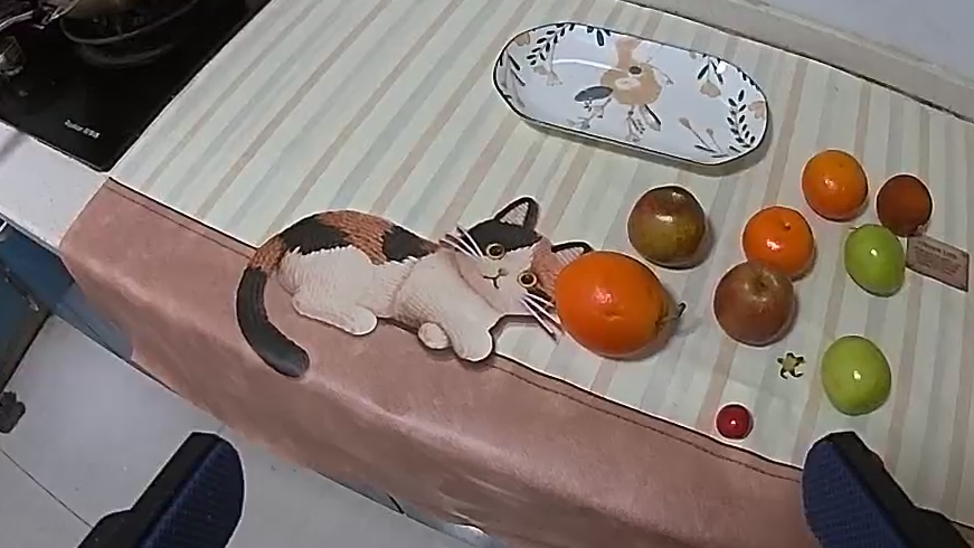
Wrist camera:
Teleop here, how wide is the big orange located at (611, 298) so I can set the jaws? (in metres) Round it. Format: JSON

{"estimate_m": 0.08}

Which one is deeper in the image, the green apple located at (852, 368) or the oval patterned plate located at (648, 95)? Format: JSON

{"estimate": "oval patterned plate"}

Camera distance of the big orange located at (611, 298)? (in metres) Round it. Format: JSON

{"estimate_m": 0.47}

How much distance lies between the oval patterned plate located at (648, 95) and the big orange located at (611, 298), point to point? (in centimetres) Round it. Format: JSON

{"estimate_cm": 27}

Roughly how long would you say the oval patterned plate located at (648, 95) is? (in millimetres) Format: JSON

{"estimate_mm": 270}

